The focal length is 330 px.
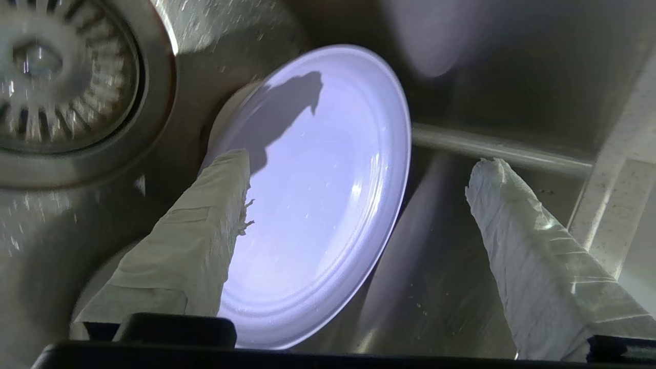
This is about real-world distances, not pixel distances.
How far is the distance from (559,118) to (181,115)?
0.253m

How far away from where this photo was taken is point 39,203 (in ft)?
0.547

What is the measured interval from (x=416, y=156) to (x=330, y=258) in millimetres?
131

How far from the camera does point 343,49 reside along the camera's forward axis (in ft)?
0.597

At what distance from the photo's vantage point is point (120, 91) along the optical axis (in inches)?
7.14

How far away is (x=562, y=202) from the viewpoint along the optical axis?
0.242m

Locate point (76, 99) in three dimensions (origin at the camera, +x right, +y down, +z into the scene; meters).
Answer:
(-0.131, -0.045, 0.169)

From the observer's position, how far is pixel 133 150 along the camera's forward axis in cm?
19.2

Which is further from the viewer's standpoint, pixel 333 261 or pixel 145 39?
pixel 333 261

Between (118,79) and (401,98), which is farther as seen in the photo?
(401,98)

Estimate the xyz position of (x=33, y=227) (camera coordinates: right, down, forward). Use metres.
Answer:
(-0.151, 0.021, 0.167)

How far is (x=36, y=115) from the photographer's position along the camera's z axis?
16.0 centimetres

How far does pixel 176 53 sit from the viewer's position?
19.6cm

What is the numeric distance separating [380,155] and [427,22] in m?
0.104

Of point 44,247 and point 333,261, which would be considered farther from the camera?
point 333,261

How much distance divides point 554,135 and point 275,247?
0.716 feet

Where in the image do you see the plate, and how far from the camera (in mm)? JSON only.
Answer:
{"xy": [312, 205], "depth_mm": 258}

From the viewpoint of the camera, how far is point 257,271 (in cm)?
23.0
